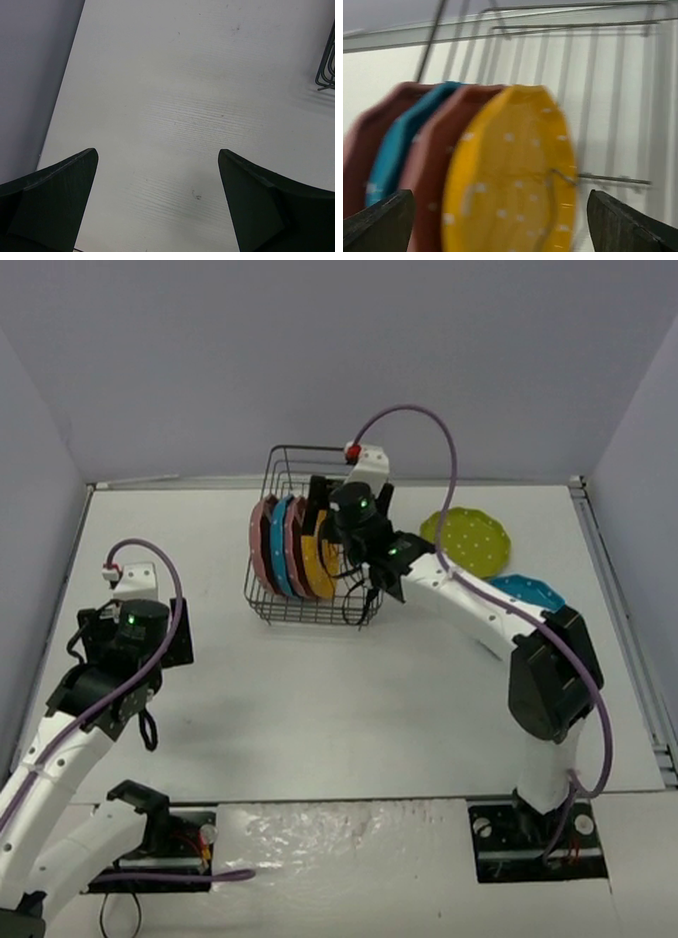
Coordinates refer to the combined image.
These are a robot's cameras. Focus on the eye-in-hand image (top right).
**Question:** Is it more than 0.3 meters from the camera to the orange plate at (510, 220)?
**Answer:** No

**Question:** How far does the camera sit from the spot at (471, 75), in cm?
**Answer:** 46.0 centimeters

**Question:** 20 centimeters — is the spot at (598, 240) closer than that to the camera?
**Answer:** Yes

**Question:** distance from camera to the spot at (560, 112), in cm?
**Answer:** 31.3 centimeters

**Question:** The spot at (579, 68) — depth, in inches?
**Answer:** 16.5 inches

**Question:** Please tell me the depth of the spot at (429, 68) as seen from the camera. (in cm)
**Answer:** 48.6 centimeters

